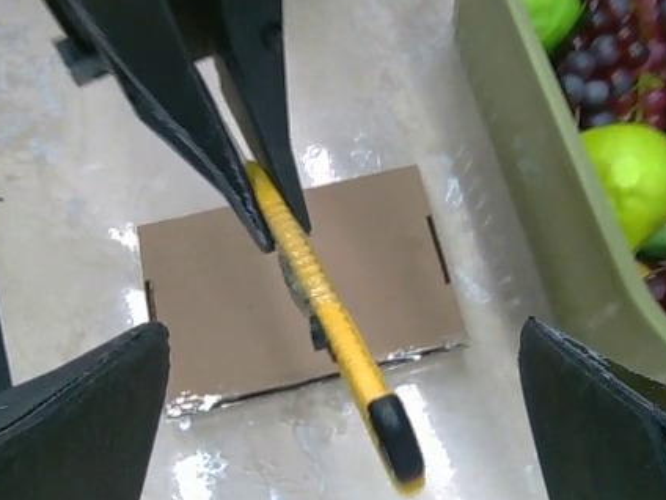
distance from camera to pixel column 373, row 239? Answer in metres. 0.420
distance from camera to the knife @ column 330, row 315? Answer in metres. 0.184
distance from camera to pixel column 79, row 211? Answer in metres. 0.473
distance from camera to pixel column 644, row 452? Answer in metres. 0.085
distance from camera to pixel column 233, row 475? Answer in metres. 0.407
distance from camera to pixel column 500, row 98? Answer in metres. 0.389
